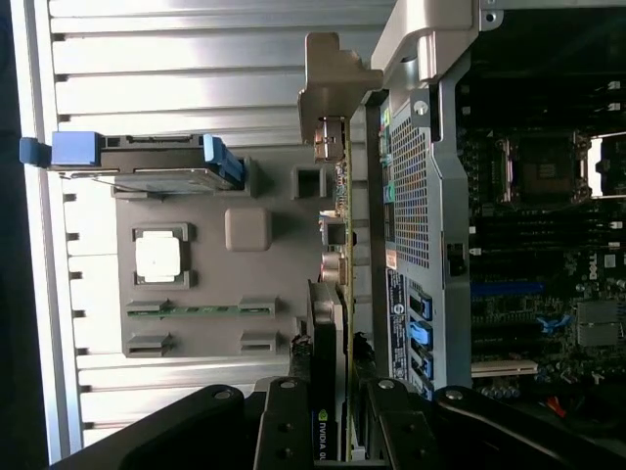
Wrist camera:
Prompt: Is point column 624, row 324 nearer than 300 mm to the camera or not?
Response: No.

Prompt: Work out how far point column 433, row 355 is from the camera's viewpoint.
Response: 259 mm.

Prompt: How much farther away does point column 552, row 307 sit than point column 579, row 433?
Response: 60 mm.

Prompt: Tell me the distance from the viewpoint to point column 210, row 404.
Response: 93 mm.

